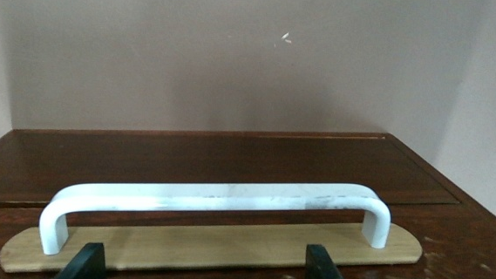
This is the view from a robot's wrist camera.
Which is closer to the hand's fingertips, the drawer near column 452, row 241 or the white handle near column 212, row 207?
the white handle
